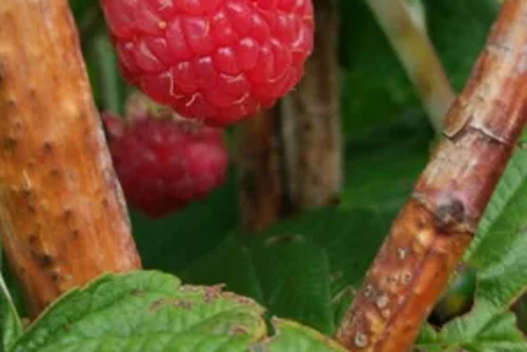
How far away does the partially hidden raspberry seen at (211, 22) sit from the point where this was shot (centimetres)? 18.2
Which is further off, the spot at pixel (506, 271) or the spot at pixel (105, 282)? spot at pixel (506, 271)
how far away is the spot at pixel (511, 43) from the camera in this shot
Measure in centimetres. 16.3
Determine whether the spot at pixel (145, 336) is positioned at a distance of less than 6.4cm from the camera. Reply YES or NO. NO.
what is distance between the partially hidden raspberry seen at (211, 22) and the spot at pixel (145, 336)
Measure in centimetres. 3.8
If you measured straight from the spot at pixel (105, 282) to the spot at pixel (506, 271) with a ruler, what would you get (centimetres)? 4.4
